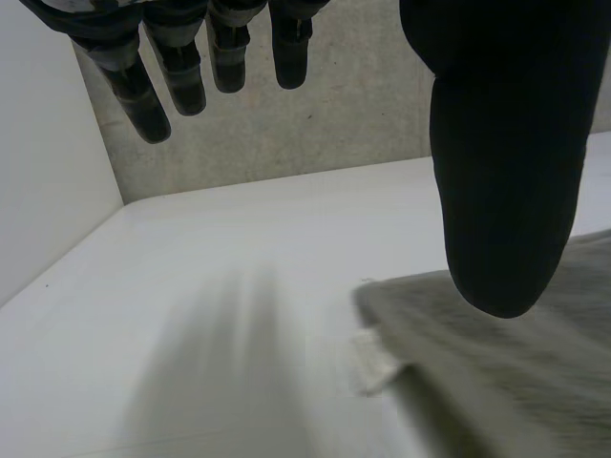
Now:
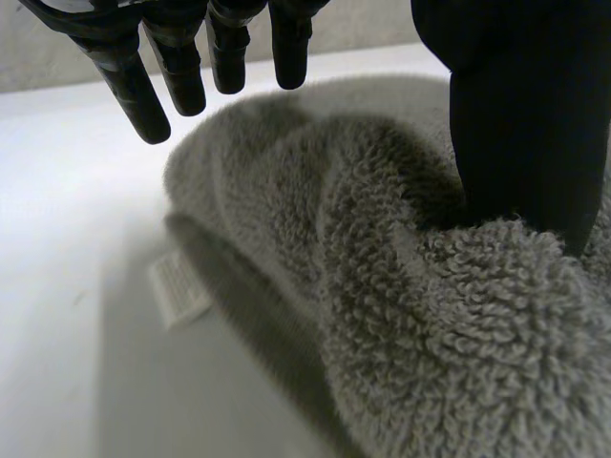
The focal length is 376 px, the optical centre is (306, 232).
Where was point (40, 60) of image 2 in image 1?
[313, 152]
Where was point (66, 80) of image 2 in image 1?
[327, 166]
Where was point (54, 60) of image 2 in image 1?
[323, 151]
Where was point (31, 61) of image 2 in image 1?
[307, 153]
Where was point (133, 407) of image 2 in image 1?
out of view
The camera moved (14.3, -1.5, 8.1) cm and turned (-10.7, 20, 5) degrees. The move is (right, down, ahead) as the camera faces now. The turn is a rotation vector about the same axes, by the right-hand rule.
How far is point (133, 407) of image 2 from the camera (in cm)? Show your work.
Same point in image 1: out of view, so can't triangulate
Estimated depth ≈ 12.7 cm
